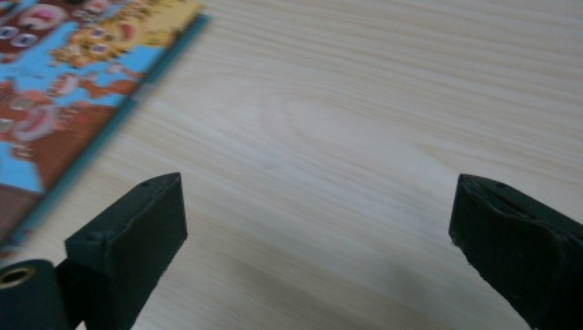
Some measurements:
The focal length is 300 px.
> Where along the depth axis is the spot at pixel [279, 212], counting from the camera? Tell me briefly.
The estimated depth of the spot at pixel [279, 212] from the camera is 0.13 metres.
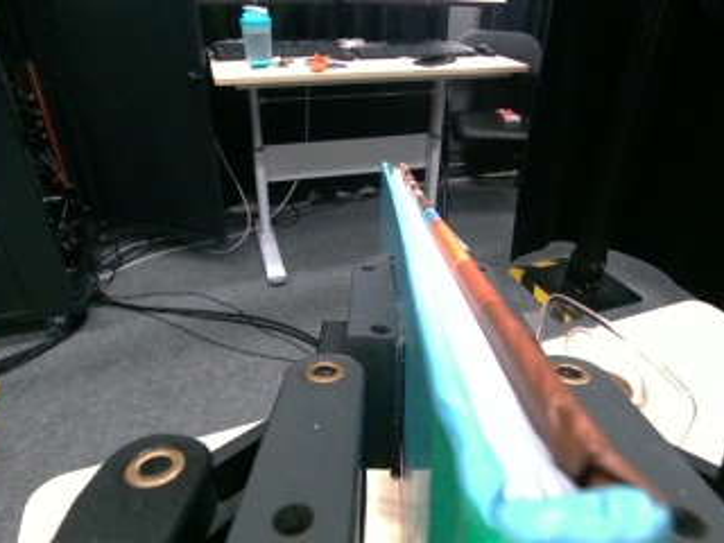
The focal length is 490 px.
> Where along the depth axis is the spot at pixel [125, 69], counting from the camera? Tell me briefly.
The estimated depth of the spot at pixel [125, 69] from the camera is 1.63 metres.
